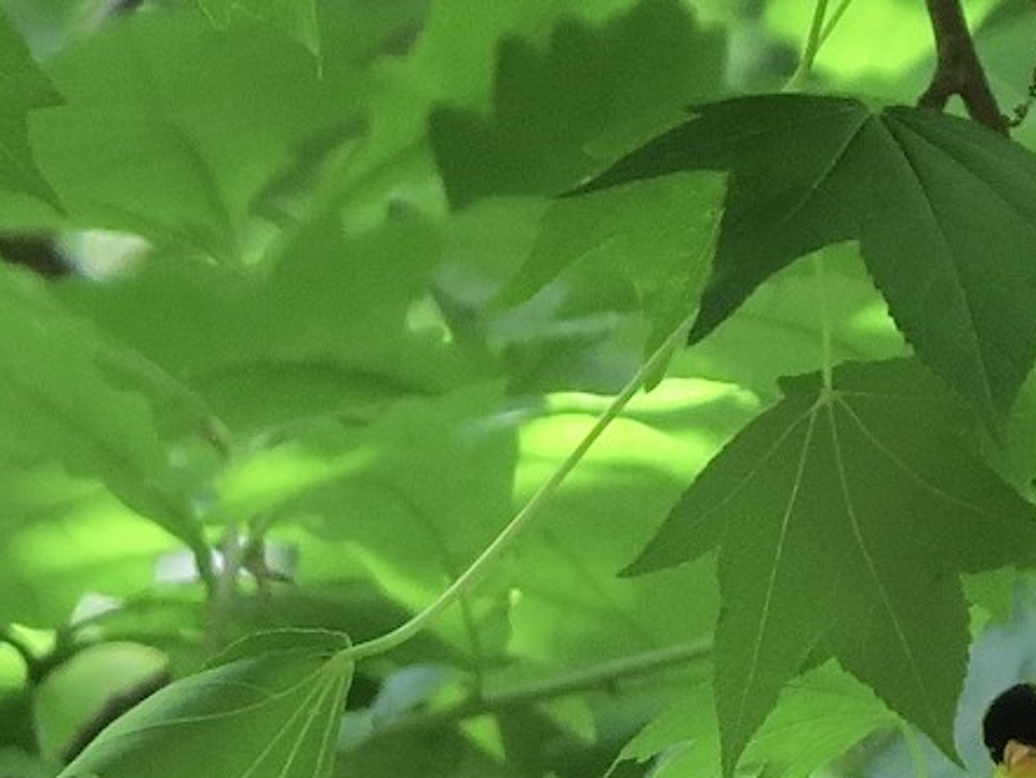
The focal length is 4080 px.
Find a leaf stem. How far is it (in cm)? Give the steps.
Pixel: (527, 508)
Opposite edges: (367, 659), (689, 327)
Span in pixels = sqrt((689 - 367)^2 + (659 - 327)^2) = 463 px
Real span ≈ 9.4 cm
Depth = focal length * real span / span in pixels = 4080 * 9.4 / 463 = 82.8 cm
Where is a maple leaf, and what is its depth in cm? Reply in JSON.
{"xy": [915, 231], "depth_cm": 77.4}
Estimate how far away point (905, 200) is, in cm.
77.9
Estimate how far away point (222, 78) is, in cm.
124.2
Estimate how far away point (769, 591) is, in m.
0.836
